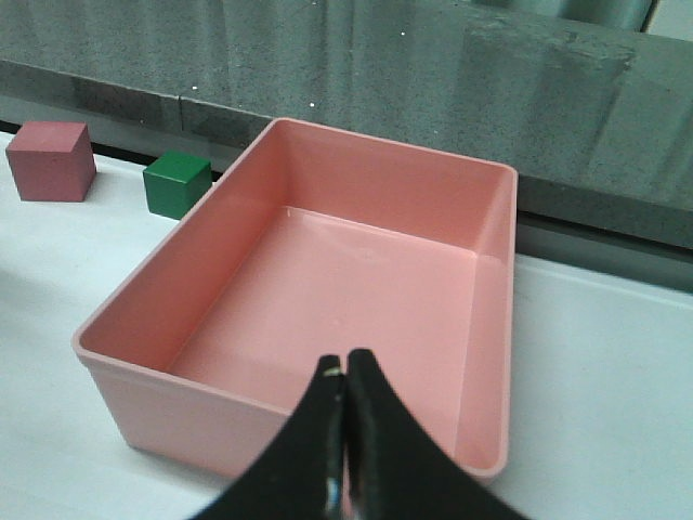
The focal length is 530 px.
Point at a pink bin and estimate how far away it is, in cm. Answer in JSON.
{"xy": [338, 241], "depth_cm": 54.6}
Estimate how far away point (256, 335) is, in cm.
43.6
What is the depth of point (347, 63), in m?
0.70
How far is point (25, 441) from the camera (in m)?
0.35
